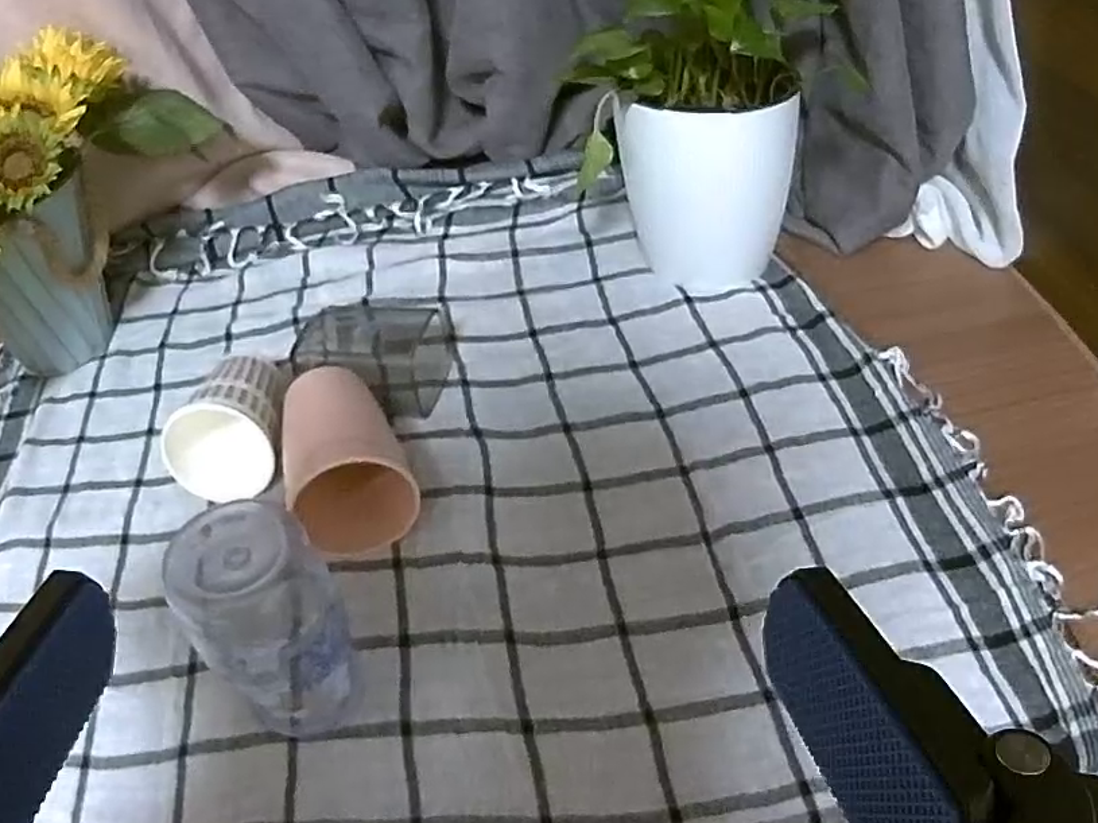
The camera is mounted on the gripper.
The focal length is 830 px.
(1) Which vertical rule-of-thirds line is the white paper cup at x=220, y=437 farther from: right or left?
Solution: right
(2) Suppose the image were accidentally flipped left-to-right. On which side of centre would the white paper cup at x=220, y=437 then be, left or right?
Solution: right
